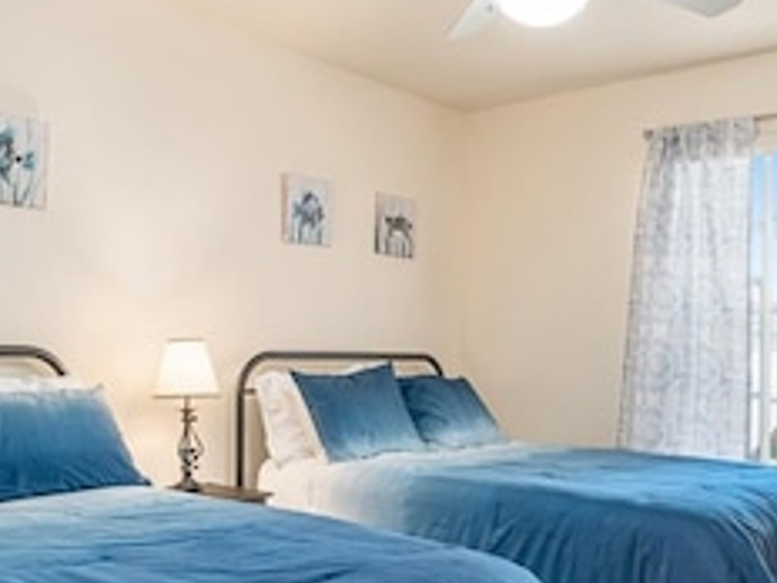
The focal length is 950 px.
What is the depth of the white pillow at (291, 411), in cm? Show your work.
Edges: (277, 370), (297, 461)
Physical size ≈ 39.3 cm
Size in the image = √((297 − 277)² + (461 − 370)²) = 93 px
Depth = focal length × physical size ÷ size in the image = 950 × 39.3 ÷ 93 = 401.5 cm
